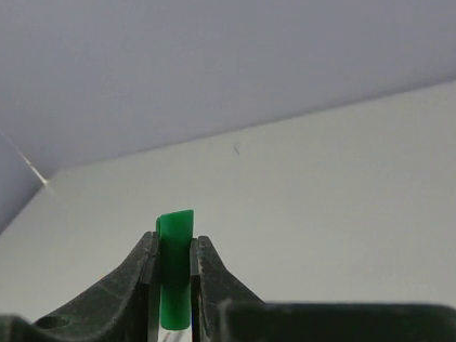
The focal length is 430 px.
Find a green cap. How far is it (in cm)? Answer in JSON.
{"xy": [173, 229], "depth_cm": 14.4}
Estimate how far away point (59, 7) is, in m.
0.668
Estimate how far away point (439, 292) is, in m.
0.341
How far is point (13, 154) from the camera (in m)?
0.944
